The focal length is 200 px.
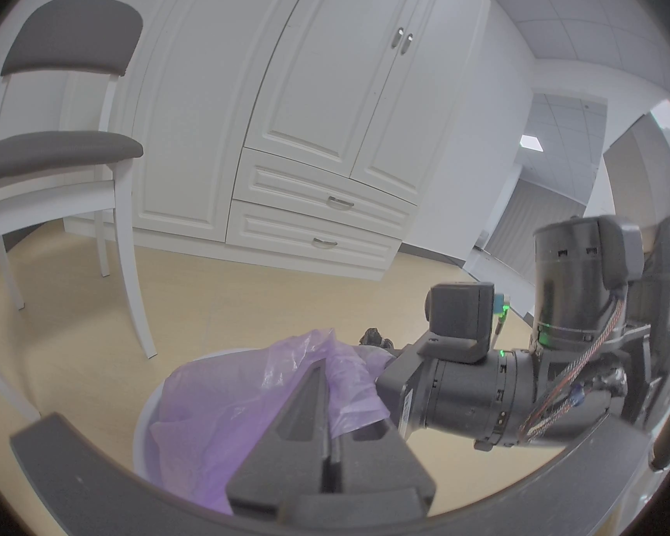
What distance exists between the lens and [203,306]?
1.738 feet

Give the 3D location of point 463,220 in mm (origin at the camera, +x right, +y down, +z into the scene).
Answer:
(1339, -478, 1842)

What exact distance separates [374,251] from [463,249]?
5.642 ft

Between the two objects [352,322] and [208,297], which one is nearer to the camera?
[208,297]

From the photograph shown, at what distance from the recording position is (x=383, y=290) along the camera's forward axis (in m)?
1.030

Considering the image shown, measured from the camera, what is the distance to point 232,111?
0.479 metres

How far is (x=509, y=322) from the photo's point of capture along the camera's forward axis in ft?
4.196

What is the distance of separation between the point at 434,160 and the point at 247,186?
2.642 feet

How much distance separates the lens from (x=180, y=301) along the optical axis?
1.653 feet

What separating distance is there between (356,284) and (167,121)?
1.011 meters

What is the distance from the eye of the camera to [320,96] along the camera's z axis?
21.04 inches

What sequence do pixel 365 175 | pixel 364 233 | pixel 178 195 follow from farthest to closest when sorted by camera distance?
pixel 364 233 > pixel 365 175 > pixel 178 195

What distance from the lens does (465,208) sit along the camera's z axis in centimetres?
175.9

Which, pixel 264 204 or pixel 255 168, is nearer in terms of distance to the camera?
pixel 255 168

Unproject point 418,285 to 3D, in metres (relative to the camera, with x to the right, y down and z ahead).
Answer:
(0.541, 0.117, 1.258)

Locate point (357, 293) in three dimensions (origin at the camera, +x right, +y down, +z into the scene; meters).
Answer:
(0.103, 0.118, 0.916)

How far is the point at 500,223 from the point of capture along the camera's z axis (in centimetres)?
522.5

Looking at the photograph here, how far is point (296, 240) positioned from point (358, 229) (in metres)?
0.271

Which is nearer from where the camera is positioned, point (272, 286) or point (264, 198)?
point (264, 198)

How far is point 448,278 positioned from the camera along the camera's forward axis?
1659mm

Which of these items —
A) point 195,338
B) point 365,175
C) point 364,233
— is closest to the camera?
point 195,338

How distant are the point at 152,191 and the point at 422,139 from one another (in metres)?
1.071

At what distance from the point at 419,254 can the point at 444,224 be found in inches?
15.07
